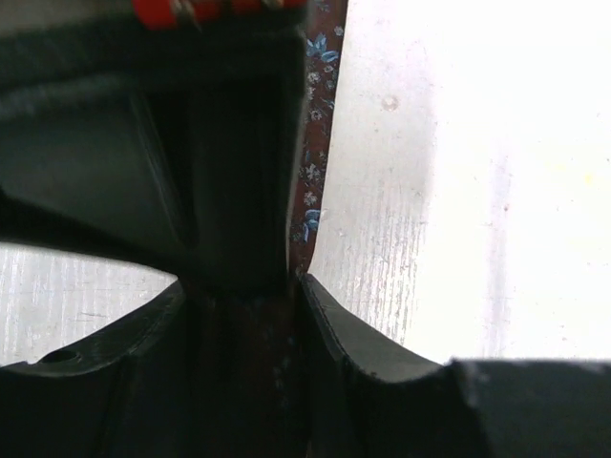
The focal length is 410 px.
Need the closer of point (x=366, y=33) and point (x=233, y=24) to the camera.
It's point (x=233, y=24).

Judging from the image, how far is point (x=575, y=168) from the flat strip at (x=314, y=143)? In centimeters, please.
Around 9.6cm, point to point.

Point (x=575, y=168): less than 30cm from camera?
yes

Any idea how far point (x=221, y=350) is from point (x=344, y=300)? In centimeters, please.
5.2cm

